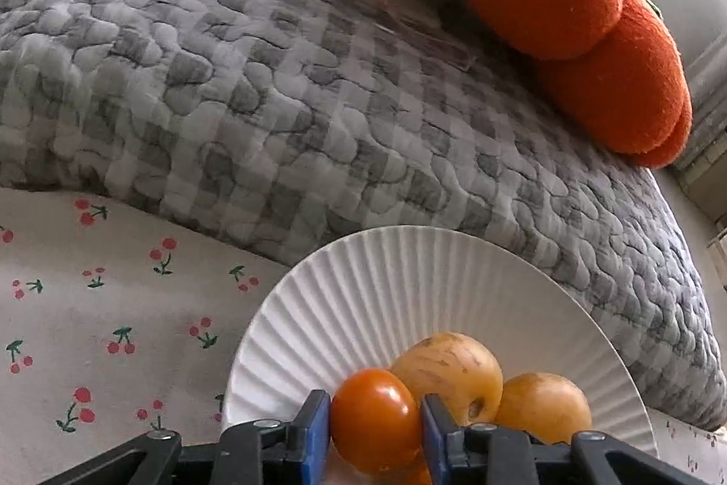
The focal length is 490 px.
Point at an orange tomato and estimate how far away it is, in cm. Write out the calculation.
Location: (376, 421)
Opposite edges: (364, 370), (385, 469)
Apparent size = √((385 - 364)² + (469 - 370)²) = 101 px
Physical size ≈ 3.1 cm
Depth = focal length × physical size / apparent size = 490 × 3.1 / 101 = 15.0 cm
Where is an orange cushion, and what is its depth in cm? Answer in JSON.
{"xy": [627, 89], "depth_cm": 27.2}
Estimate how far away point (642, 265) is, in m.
0.28
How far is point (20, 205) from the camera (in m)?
0.18
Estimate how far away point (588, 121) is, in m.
0.30
